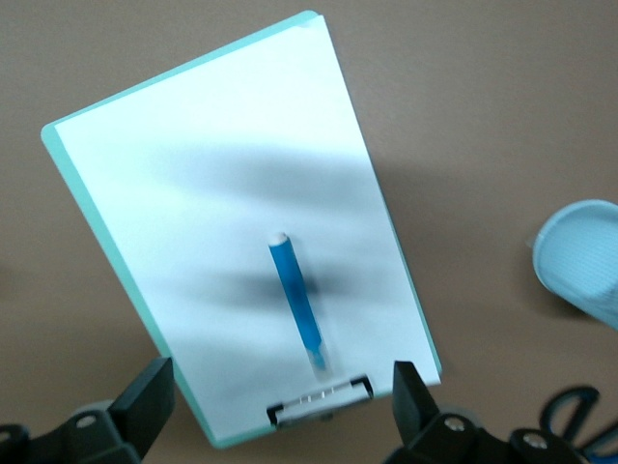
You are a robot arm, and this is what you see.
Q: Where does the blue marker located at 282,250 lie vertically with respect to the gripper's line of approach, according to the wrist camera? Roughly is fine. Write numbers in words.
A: up by thirty-two millimetres
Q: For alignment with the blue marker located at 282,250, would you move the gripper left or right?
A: left
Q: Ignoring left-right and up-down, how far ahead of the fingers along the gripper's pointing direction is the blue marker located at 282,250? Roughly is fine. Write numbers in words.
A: one hundred twenty-seven millimetres
